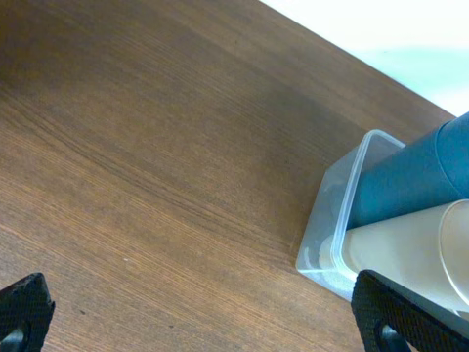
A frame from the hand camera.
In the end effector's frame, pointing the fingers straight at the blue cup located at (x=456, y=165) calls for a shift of 21.3 centimeters right and 3.6 centimeters down.
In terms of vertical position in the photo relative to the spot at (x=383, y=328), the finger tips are further up.
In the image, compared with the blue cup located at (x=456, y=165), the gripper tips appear lower.
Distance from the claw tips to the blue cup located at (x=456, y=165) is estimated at 27.6 centimeters.
